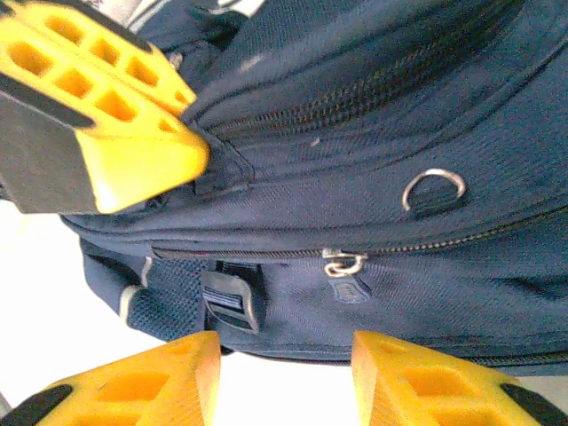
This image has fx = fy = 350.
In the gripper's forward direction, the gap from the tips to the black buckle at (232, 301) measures 6.6 centimeters.
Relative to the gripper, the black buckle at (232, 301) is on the left.
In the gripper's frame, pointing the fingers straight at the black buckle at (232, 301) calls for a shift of 2.5 centimeters left and 3.8 centimeters down.
